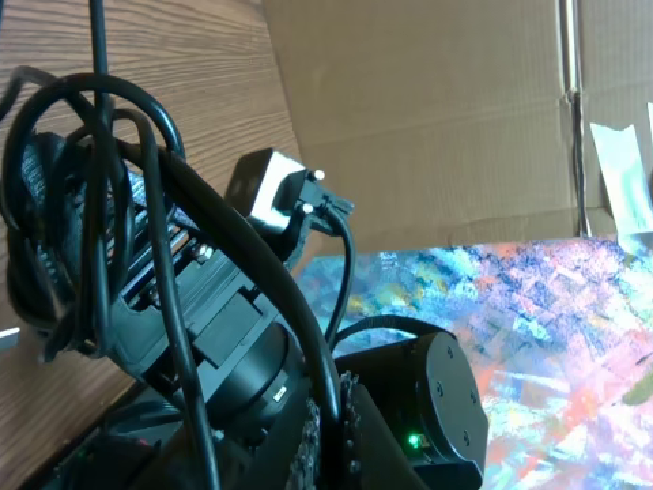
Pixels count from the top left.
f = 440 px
Prompt: Which sits closer to the camera, pixel (595,198) or pixel (263,234), in this frame?
Response: pixel (263,234)

Prompt: Which sits closer to the camera, pixel (274,172) or pixel (501,300), in this frame?
Response: pixel (274,172)

Prompt: Which sits closer to the camera, pixel (246,198) or pixel (577,423), in this frame?
Response: pixel (246,198)

Prompt: Guess how far pixel (650,52) is from the lens.
Response: 55.0cm

Prompt: Pixel (274,172) from pixel (650,52), distance?
Response: 58.8cm

